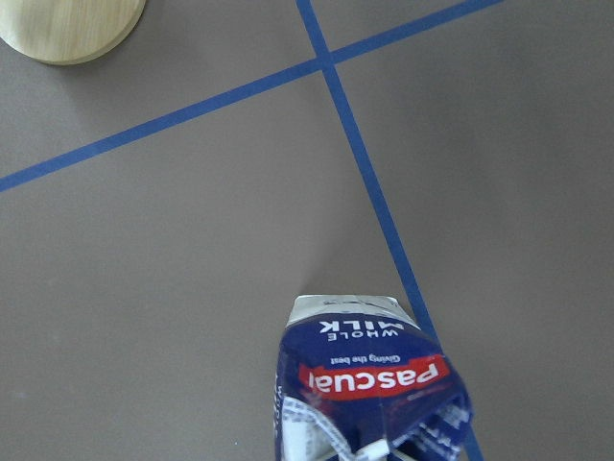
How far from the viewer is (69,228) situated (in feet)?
1.10

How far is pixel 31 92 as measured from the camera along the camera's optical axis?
0.34m

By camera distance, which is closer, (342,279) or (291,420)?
(291,420)

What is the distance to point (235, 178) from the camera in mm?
331

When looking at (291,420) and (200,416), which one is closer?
(291,420)

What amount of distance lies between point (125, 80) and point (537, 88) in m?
0.31

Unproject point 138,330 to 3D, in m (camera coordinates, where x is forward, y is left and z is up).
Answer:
(0.330, 0.125, -0.072)

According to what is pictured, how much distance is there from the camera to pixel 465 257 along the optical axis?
323 mm

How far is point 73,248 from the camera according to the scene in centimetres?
33.4

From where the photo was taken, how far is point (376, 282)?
0.33 m

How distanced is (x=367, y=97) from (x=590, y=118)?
162 millimetres

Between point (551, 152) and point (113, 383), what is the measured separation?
0.36 meters

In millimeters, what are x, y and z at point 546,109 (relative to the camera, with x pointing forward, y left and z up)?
(324, -174, 90)

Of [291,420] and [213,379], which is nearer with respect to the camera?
[291,420]

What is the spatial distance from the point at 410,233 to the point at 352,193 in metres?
0.05

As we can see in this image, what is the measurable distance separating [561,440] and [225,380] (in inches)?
9.63

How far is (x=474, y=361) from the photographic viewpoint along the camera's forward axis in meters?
0.32

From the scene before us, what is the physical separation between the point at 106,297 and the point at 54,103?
6.01 inches

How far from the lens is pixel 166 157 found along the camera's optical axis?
0.33 m

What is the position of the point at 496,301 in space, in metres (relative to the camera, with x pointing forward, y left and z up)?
(0.321, -0.136, -0.049)

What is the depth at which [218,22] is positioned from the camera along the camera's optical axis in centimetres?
33.6
